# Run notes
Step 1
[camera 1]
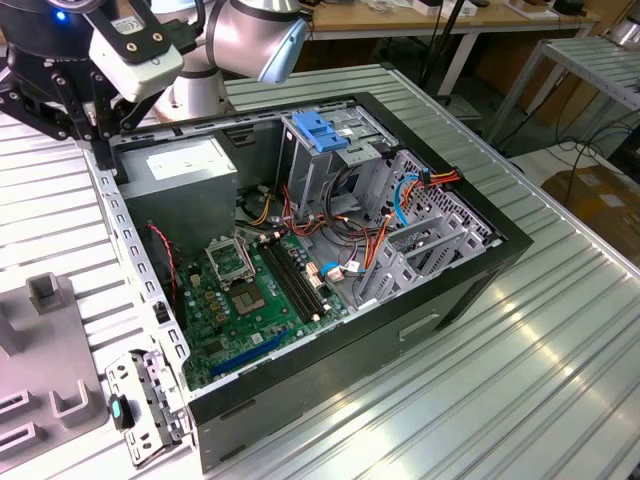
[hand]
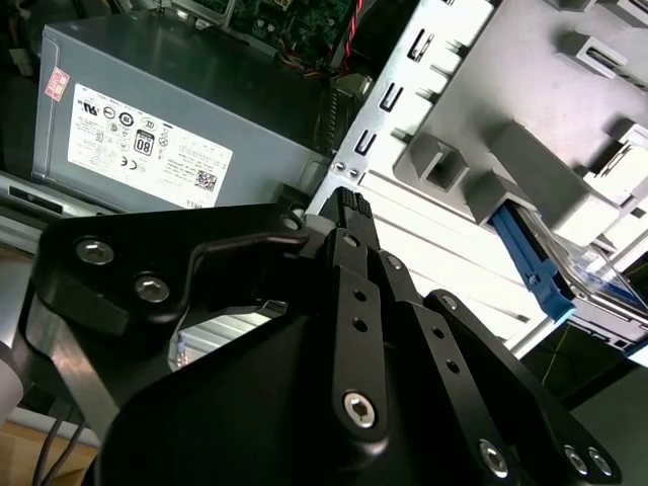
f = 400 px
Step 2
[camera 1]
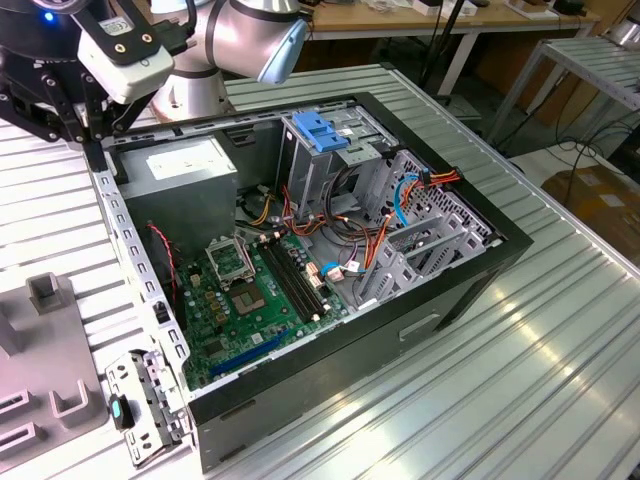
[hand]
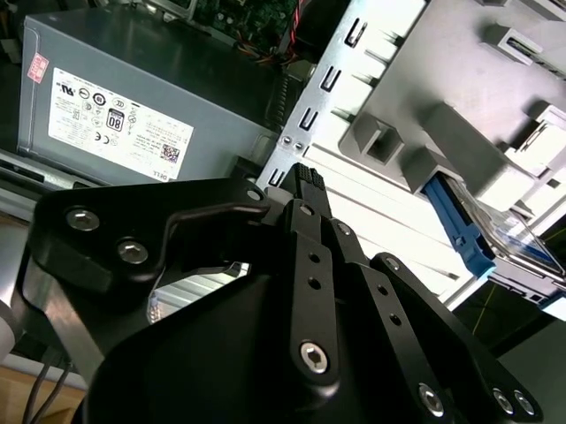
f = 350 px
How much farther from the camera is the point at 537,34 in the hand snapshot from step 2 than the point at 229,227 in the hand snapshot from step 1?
0.196 m.

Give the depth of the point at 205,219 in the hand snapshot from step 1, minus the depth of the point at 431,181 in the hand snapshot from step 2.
-0.240 m.

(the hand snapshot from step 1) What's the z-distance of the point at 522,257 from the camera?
0.290 m.

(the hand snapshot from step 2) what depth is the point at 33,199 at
0.213 m.

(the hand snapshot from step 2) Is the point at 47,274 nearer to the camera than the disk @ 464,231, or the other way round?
The point at 47,274.

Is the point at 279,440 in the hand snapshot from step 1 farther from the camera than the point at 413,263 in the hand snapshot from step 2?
Nope.

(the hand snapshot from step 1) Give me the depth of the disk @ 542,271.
0.266 m.

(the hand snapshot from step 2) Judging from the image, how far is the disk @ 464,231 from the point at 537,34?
0.186 m.

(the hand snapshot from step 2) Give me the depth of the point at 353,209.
0.413 m.

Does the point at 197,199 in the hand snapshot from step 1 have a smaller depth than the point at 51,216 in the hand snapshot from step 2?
Nope.

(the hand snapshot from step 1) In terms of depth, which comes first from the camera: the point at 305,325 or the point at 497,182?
The point at 305,325.

